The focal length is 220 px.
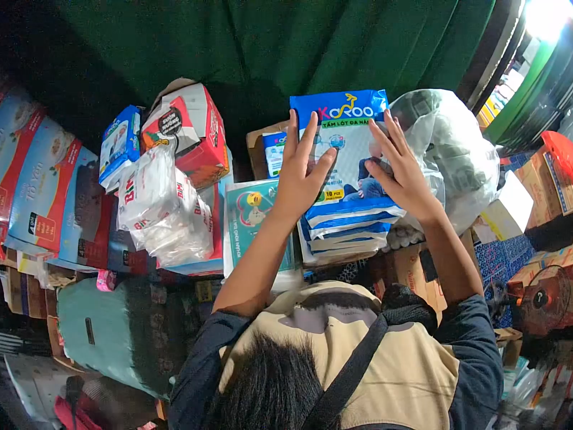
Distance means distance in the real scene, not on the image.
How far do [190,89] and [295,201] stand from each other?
568 mm

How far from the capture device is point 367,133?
311mm

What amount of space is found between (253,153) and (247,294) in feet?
2.177

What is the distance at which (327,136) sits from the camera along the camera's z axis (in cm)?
31.9

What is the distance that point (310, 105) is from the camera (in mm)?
324

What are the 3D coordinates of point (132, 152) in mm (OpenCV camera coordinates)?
(-438, -174, 490)

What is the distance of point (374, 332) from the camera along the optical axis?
24.5 cm

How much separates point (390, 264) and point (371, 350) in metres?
0.814

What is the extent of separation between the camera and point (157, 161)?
17.44 inches

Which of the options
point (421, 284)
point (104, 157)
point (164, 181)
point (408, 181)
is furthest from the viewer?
point (421, 284)

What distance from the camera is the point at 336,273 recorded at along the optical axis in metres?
1.328

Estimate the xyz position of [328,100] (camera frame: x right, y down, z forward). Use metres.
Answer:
(0.066, -0.187, 0.319)

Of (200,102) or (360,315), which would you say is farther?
(200,102)

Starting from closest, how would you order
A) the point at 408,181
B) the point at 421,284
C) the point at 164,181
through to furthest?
the point at 408,181 < the point at 164,181 < the point at 421,284

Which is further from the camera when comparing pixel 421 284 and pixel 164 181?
pixel 421 284

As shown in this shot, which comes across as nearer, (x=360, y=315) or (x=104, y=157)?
(x=360, y=315)

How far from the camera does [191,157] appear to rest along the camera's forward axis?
0.561 meters

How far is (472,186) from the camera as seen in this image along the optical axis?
1.556 ft

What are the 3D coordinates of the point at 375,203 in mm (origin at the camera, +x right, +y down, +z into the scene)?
(140, -18, 326)

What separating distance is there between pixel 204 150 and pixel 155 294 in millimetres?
759

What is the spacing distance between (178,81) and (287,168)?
0.513m

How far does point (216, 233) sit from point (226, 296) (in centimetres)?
34.8

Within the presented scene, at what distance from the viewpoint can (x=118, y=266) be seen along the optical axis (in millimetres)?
764
